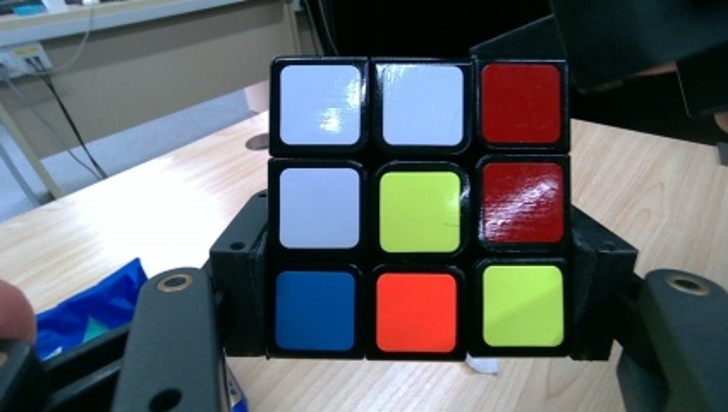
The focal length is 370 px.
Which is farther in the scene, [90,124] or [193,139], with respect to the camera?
[193,139]

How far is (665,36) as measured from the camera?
62mm

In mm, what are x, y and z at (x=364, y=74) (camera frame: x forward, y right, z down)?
(76, 0, -27)

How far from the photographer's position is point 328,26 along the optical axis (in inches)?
52.85

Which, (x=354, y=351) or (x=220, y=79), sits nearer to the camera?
(x=354, y=351)

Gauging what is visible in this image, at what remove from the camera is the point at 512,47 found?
11.8 centimetres

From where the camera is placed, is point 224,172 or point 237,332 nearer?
point 237,332

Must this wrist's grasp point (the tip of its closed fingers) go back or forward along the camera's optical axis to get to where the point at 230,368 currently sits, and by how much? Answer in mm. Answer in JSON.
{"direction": "forward", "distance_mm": 108}

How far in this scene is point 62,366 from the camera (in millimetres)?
62

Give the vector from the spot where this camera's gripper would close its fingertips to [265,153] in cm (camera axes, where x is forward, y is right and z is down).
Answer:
(33.3, -12.7, -6.4)

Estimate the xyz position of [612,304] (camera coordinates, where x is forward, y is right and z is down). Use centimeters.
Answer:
(7.4, 5.0, 2.0)

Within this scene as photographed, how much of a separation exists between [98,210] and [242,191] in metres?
0.145

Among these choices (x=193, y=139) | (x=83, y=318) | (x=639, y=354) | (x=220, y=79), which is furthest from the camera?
(x=193, y=139)

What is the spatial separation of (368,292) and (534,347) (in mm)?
36

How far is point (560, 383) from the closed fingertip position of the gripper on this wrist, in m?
0.158

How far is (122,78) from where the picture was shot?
1.341m

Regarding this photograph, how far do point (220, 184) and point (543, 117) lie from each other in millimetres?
369

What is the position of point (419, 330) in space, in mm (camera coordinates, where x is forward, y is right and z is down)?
(78, 12, 26)

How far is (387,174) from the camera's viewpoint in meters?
0.077

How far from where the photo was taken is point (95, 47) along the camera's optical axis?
4.095 feet

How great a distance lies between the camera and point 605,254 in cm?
7.1

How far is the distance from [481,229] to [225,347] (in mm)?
59

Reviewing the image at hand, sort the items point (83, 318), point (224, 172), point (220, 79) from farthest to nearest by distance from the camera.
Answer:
point (220, 79), point (224, 172), point (83, 318)

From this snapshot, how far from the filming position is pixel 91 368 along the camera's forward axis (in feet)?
0.212

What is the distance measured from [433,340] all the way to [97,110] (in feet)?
5.304

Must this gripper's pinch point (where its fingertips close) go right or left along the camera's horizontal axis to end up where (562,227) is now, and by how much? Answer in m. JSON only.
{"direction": "right", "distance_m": 0.031}
